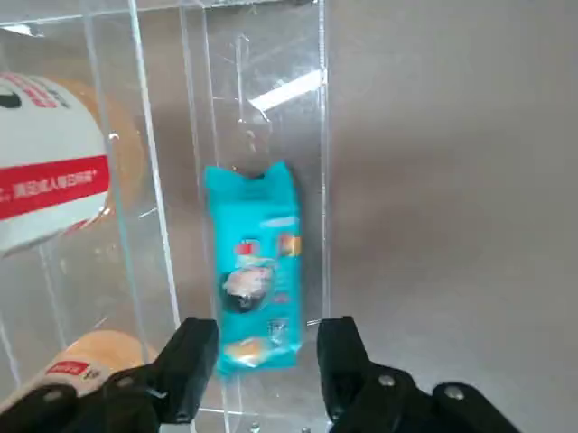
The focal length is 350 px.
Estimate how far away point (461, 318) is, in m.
0.236
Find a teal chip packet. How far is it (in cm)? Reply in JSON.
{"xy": [254, 211], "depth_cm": 18.3}
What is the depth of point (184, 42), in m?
0.212
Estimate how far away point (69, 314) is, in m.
0.282
